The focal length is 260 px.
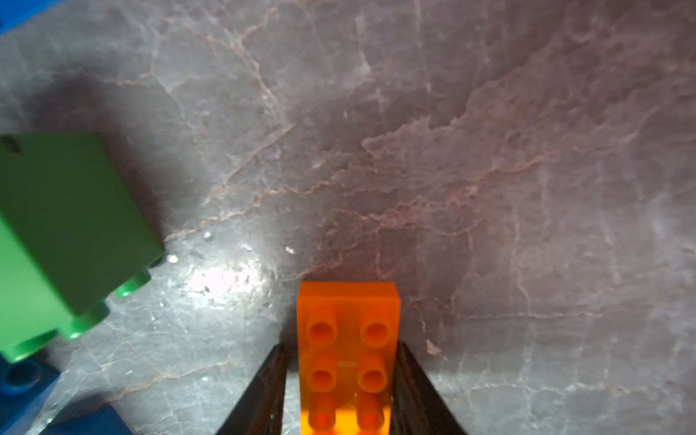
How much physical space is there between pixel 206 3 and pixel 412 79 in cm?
5.7

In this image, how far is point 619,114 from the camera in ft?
0.26

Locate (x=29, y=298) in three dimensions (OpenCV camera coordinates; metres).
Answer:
(-0.065, 0.016, 0.052)

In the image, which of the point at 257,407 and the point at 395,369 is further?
the point at 395,369

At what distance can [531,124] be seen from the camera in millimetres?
78

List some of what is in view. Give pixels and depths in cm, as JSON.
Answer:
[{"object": "green brick", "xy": [46, 224], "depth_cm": 5.4}, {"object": "long orange studded plastic brick", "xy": [347, 306], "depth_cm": 8.2}, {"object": "grey marbled tabletop", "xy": [535, 185], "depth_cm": 8.3}]

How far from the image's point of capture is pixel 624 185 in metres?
0.09

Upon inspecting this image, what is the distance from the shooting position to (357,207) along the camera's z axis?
8.3 centimetres

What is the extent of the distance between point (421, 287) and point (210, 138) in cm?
8.0

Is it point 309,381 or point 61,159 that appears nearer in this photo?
point 61,159

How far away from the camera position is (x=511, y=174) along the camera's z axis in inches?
3.23

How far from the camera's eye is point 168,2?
0.210ft

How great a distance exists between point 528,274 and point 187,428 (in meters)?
0.14

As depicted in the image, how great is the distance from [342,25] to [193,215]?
6.7 centimetres

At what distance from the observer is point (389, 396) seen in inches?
3.54

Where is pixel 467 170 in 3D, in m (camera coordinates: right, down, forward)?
(0.036, -0.013, 0.081)

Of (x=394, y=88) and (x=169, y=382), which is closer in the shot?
(x=394, y=88)

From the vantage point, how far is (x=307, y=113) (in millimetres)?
74
